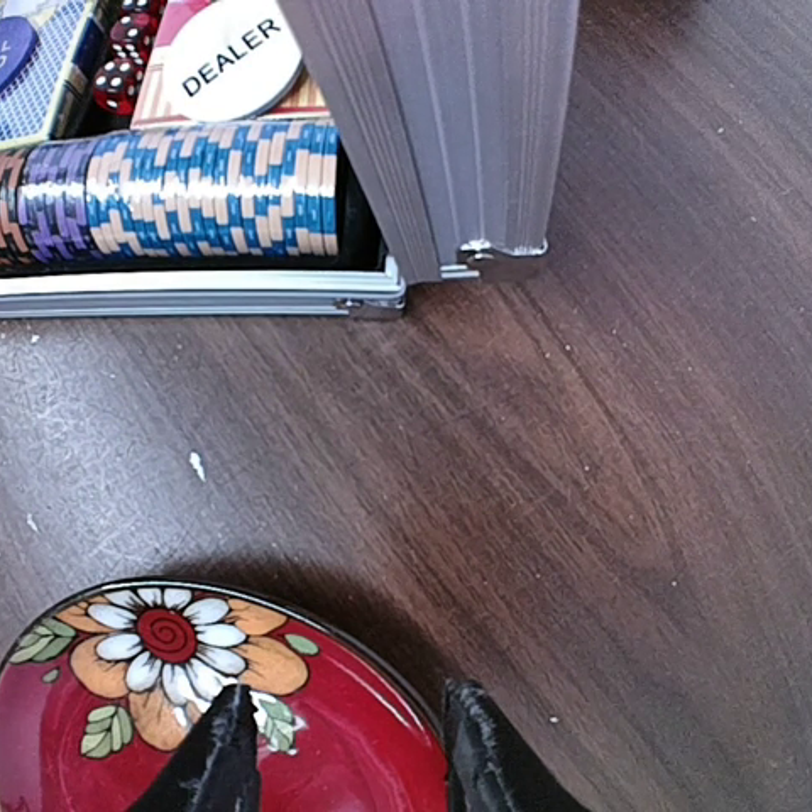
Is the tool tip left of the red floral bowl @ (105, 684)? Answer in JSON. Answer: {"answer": false}
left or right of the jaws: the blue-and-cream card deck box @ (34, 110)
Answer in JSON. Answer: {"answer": "left"}
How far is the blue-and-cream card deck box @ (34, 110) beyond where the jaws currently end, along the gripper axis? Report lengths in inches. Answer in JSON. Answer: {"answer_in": 5}
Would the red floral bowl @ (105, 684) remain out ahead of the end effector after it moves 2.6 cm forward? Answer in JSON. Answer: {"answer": true}
